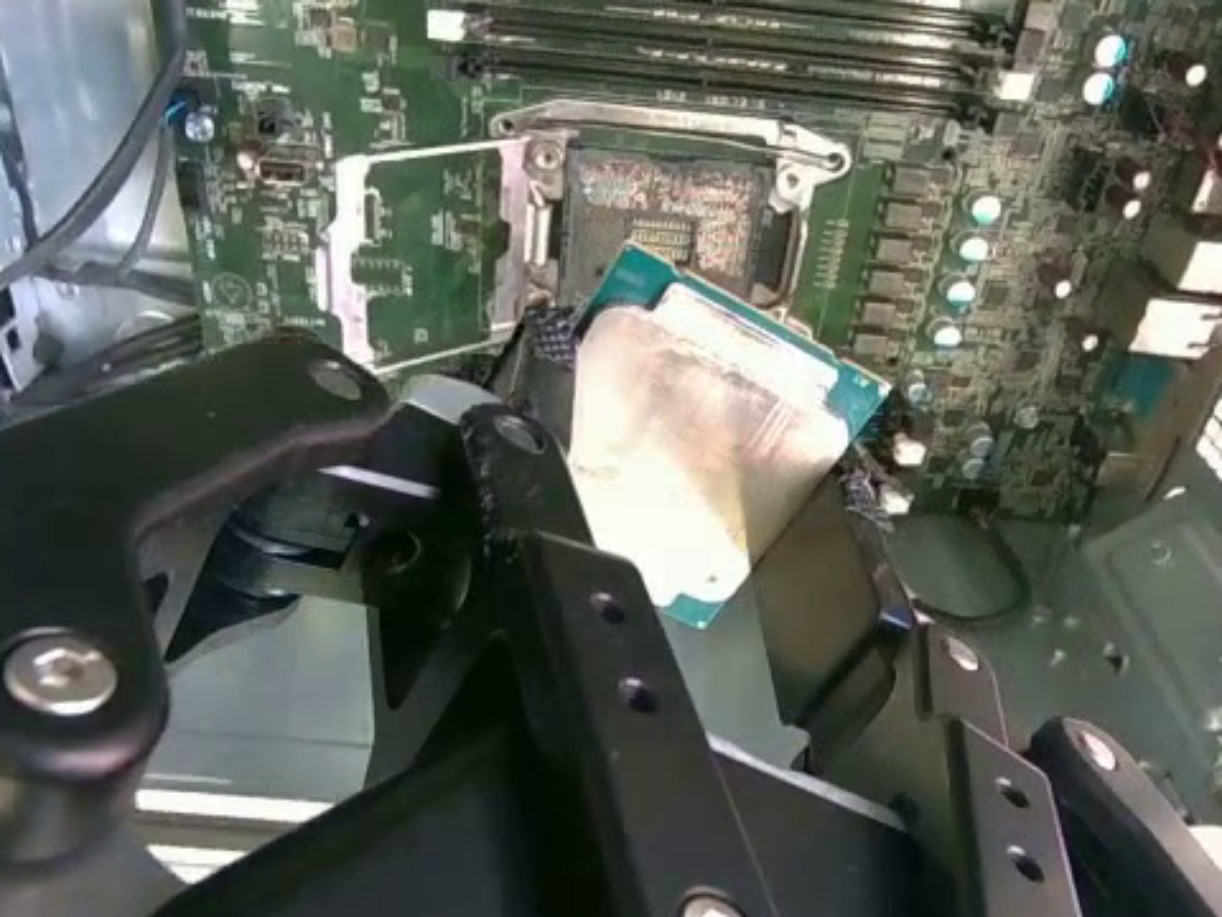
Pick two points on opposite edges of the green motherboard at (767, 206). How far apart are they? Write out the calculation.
Actual size ≈ 29.5 cm
Edges: (187, 206), (1218, 206)
Size in the image = 1218 - 187 = 1031 px
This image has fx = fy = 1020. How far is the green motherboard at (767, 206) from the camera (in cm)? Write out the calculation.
Distance = focal length × actual size / size in the image = 1020 × 29.5 / 1031 = 29.2 cm
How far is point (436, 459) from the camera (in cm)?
11.2
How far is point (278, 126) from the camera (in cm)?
28.5
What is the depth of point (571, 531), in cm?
9.9
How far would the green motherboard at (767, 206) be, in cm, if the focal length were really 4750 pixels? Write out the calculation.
Distance = focal length × actual size / size in the image = 4750 × 29.5 / 1031 = 135.9 cm
